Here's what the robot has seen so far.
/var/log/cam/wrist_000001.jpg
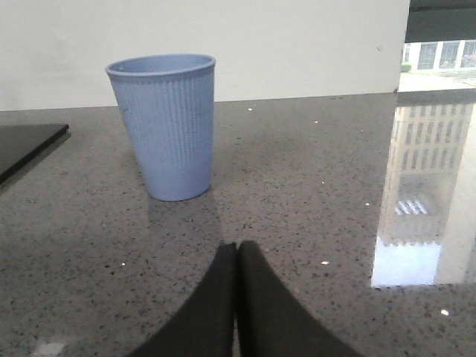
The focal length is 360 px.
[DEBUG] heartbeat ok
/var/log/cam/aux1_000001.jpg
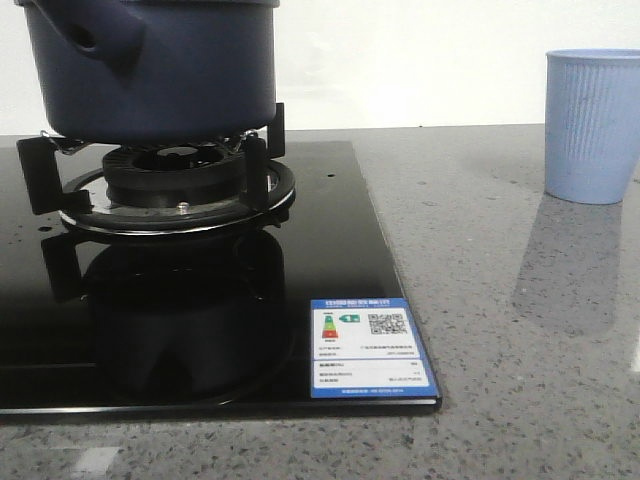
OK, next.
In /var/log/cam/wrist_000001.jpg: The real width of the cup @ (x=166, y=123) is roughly 7 centimetres.
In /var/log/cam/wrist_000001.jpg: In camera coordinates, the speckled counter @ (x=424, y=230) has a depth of 25 centimetres.
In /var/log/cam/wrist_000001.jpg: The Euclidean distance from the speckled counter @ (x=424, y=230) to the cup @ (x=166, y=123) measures 19 centimetres.
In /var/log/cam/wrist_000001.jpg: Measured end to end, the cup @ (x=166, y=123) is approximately 13 centimetres.
